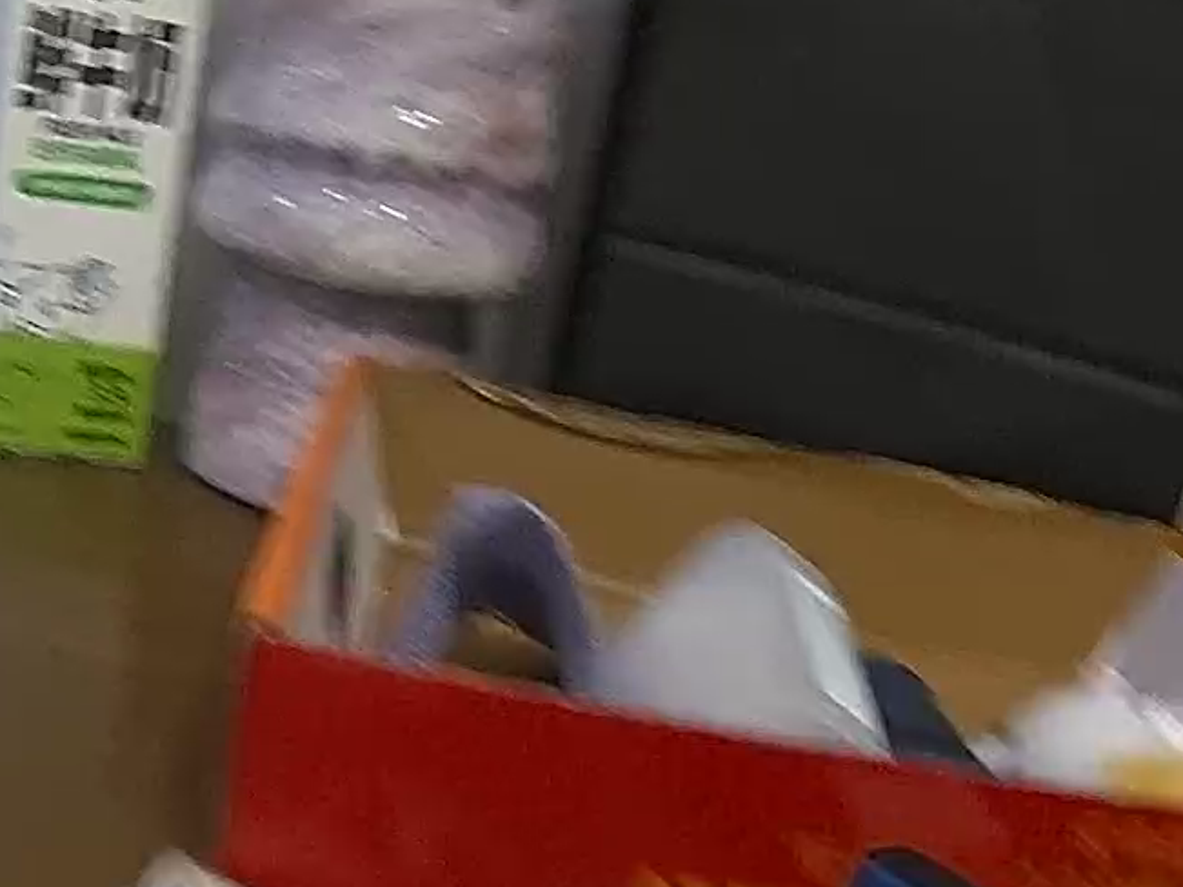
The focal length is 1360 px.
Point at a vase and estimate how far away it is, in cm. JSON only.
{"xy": [393, 8], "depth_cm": 43.5}
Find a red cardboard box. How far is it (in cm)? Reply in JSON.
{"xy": [453, 813], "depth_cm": 27.1}
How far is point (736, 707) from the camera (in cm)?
30.6
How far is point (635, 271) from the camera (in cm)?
47.2
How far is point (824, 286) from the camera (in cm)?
47.4
